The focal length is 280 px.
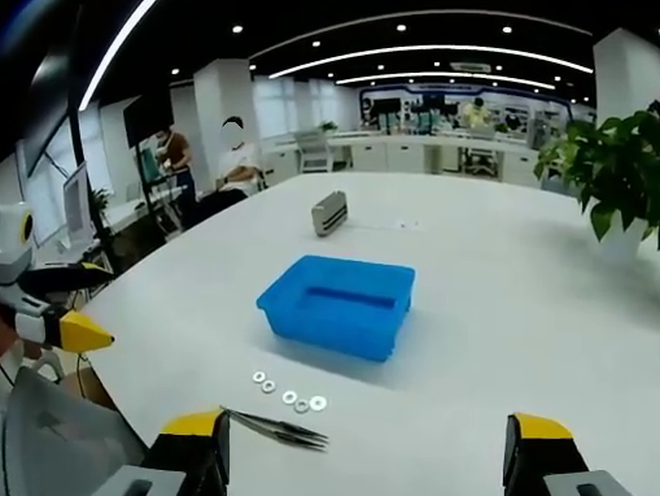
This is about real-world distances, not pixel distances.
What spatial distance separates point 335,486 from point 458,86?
606.2 centimetres

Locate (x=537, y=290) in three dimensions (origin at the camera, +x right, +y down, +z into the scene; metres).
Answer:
(0.317, 0.057, 0.331)

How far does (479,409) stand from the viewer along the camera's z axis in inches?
7.77

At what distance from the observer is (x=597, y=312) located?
25.5cm

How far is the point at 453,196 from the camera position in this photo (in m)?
0.762

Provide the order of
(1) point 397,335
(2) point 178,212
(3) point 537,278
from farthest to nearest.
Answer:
(2) point 178,212 → (3) point 537,278 → (1) point 397,335

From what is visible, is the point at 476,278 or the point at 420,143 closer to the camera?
the point at 476,278

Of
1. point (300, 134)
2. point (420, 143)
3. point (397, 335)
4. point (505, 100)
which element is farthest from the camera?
point (505, 100)

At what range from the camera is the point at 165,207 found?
1.950 m

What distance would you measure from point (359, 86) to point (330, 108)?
833 mm

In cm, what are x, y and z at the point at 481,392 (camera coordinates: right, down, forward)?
(14.8, 14.1, 21.3)

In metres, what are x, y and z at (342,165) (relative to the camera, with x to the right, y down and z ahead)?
(0.128, -0.929, 2.997)

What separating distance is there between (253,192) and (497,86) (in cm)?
511.0

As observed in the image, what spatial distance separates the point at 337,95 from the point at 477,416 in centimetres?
641.5

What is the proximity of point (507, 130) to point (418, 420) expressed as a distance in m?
5.155

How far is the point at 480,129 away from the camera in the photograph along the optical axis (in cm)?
368.5

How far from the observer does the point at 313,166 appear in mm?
2973

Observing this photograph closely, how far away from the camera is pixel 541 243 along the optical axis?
454 mm

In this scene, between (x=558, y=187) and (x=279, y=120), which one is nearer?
(x=558, y=187)

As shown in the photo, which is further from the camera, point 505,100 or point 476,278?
point 505,100

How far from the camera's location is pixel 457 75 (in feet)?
14.159

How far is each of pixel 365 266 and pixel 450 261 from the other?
0.174 meters

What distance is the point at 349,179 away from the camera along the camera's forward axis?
3.498 feet
